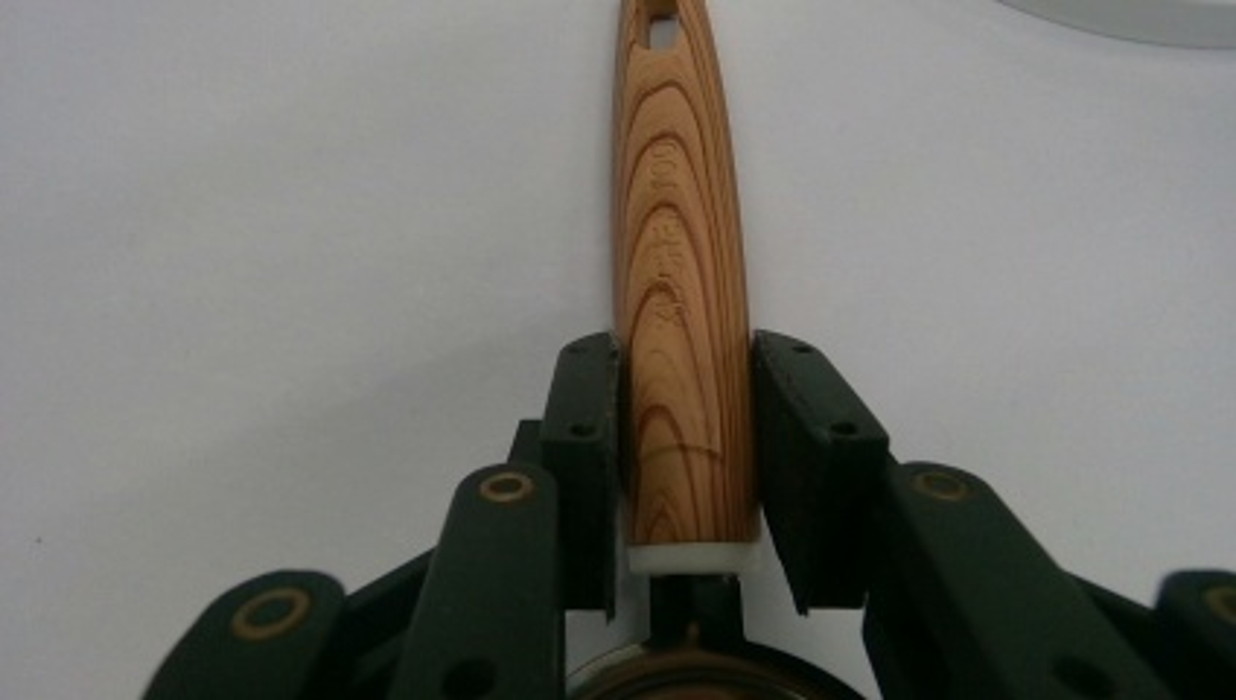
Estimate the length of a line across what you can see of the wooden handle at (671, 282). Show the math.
Actual size ≈ 1.9 cm
Opposite edges: (616, 286), (745, 279)
Size in the image = √((745 - 616)² + (286 - 279)²) = 129 px
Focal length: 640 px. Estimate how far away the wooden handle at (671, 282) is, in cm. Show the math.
Distance = focal length · actual size / size in the image = 640 · 1.9 / 129 = 9.4 cm
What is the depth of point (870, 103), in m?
0.134
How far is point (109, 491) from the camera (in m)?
0.105
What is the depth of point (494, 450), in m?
0.110
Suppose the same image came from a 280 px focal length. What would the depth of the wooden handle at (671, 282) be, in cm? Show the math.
Distance = focal length · actual size / size in the image = 280 · 1.9 / 129 = 4.1 cm
